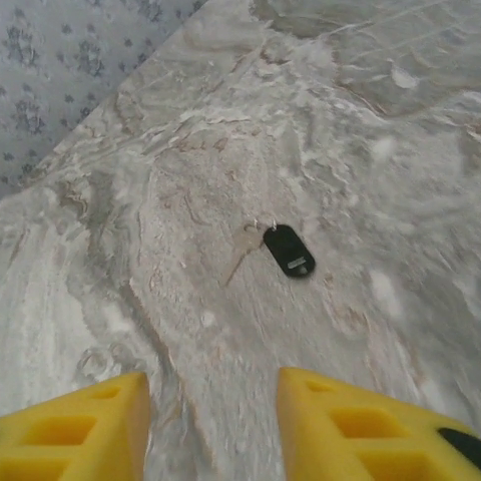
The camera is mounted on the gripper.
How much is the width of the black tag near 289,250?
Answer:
0.8 inches
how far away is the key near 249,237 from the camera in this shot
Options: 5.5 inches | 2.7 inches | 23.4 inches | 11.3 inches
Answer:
11.3 inches
